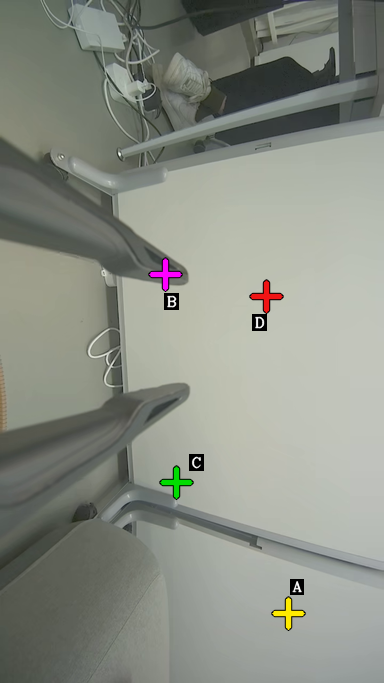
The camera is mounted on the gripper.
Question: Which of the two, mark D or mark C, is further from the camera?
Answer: mark C

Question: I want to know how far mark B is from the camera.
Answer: 8.9 centimeters

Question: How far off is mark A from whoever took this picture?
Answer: 70.5 centimeters

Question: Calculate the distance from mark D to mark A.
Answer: 88.8 centimeters

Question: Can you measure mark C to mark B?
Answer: 85.6 centimeters

